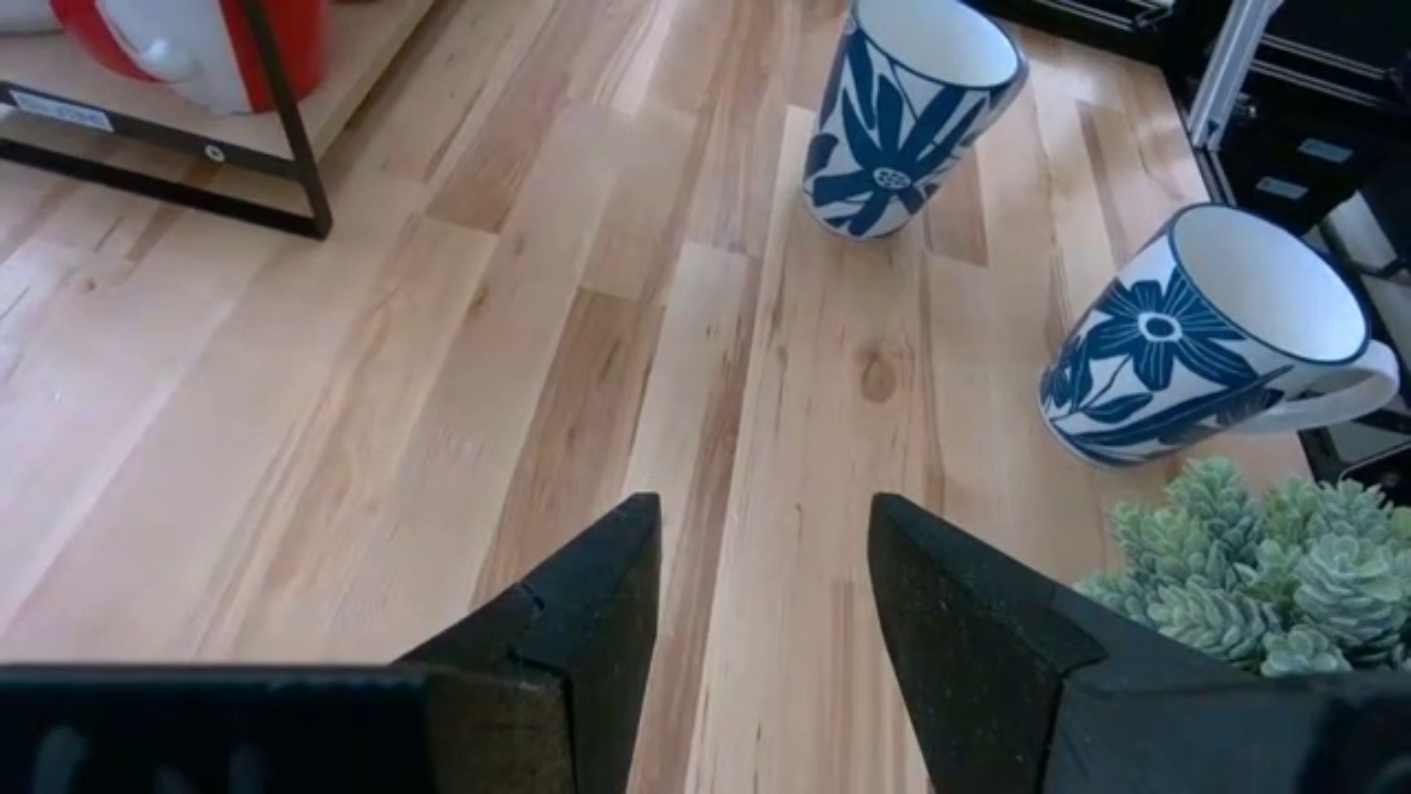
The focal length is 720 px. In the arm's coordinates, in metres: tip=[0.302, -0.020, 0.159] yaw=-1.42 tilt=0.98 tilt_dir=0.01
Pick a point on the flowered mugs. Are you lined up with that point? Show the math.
Flowered mugs: at (1213, 331)
Going straight down, the gripper lands at: (642, 738)
Error right in the image ~ 0.199 m
Error up in the image ~ 0.130 m
Image right, in the arm's axes = (cos(yaw), sin(yaw)) = (cos(-1.42), sin(-1.42)) = (0.150, -0.989)
Image up, in the arm's axes = (-sin(yaw), cos(yaw)) = (0.989, 0.150)
Move = error right * image right + error up * image up = 0.199 * (0.150, -0.989) + 0.130 * (0.989, 0.150) = (0.158, -0.177) m
New position = tip + move = (0.302, -0.020) + (0.158, -0.177) = (0.460, -0.197) m
Length of the move = sqrt(0.158**2 + (-0.177)**2) = 0.237 m
Lined up (within 0.02 m)? 0.237 >= 0.02, so no
